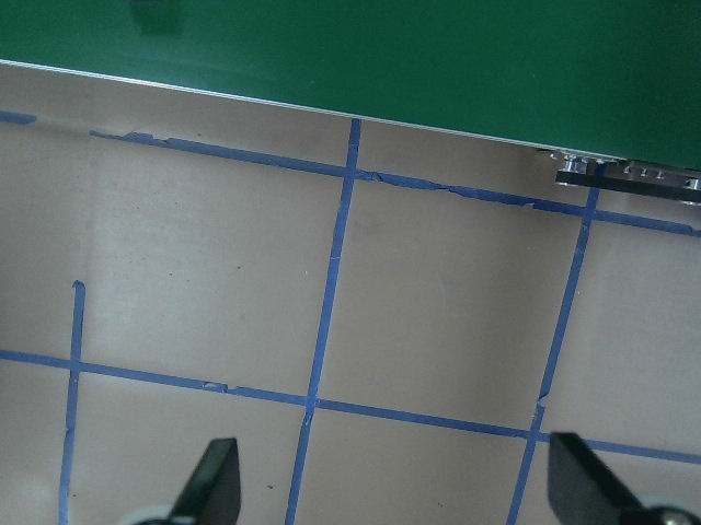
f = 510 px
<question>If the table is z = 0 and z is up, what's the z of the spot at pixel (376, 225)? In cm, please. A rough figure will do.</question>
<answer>0 cm</answer>
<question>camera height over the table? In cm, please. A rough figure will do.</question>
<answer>50 cm</answer>
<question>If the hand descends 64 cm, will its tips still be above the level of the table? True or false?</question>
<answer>false</answer>
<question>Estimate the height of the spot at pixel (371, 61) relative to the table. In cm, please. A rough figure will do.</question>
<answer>7 cm</answer>
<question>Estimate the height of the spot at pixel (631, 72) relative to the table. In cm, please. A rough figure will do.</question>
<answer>7 cm</answer>
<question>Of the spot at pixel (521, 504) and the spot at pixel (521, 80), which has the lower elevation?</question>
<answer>the spot at pixel (521, 504)</answer>
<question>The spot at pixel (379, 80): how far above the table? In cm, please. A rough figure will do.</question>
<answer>7 cm</answer>
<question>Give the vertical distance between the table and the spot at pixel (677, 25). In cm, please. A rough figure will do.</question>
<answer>7 cm</answer>
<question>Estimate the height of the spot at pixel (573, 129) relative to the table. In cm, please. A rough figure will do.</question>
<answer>7 cm</answer>
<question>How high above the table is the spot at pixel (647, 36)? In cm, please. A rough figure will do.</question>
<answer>7 cm</answer>
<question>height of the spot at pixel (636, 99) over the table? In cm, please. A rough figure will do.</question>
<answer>7 cm</answer>
